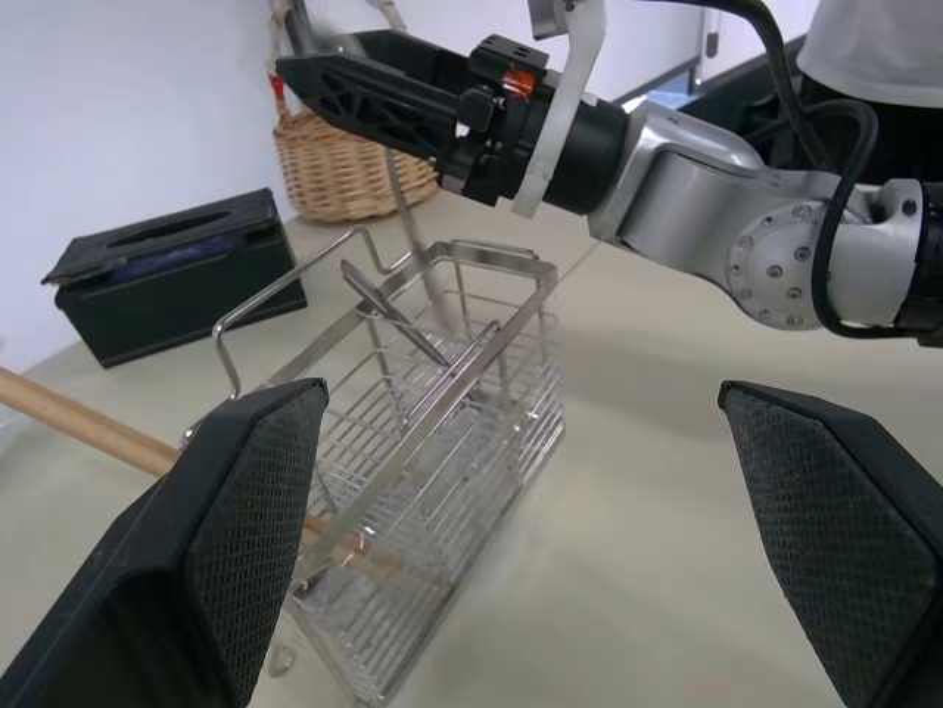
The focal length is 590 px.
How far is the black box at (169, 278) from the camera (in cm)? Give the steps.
Physical size ≈ 19.6 cm
Opposite edges: (64, 312), (288, 240)
Size in the image = √((288 − 64)² + (312 − 240)²) = 235 px
Depth = focal length × physical size / size in the image = 590 × 19.6 / 235 = 49.2 cm
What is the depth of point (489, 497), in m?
0.326
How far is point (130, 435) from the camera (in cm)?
21.7
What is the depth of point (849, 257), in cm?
21.9
